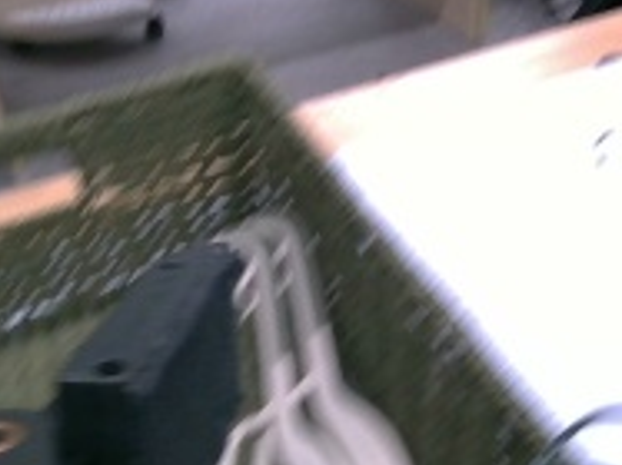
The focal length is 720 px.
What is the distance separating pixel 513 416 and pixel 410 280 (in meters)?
0.058

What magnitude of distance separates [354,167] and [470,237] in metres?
0.099

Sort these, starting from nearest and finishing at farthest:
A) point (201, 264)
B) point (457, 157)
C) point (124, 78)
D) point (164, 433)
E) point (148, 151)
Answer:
1. point (164, 433)
2. point (201, 264)
3. point (148, 151)
4. point (457, 157)
5. point (124, 78)

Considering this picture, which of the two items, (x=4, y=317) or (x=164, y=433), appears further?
(x=4, y=317)

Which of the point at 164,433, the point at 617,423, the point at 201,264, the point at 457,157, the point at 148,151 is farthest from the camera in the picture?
the point at 457,157

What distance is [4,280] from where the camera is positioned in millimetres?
360

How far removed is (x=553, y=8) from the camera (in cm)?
196.7

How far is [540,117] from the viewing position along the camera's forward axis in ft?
1.693

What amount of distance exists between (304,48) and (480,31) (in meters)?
0.470

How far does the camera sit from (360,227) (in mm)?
268

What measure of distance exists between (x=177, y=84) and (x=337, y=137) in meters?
0.218

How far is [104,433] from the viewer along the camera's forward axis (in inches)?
2.75

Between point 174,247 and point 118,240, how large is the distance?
0.104 feet

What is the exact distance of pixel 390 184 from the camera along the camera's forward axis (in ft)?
1.527

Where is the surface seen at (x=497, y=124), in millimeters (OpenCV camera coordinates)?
(135, -78, 512)

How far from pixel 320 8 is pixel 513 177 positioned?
1.737m

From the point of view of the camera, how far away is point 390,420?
11.75 inches

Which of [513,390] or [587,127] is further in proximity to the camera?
[587,127]

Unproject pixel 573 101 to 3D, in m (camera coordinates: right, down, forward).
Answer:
(0.198, -0.099, 0.529)

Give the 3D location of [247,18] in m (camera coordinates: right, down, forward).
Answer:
(-0.171, -0.599, 2.058)

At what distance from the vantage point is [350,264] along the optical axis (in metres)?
0.286

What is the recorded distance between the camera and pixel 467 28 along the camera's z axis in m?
1.903

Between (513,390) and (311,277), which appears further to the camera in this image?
(311,277)
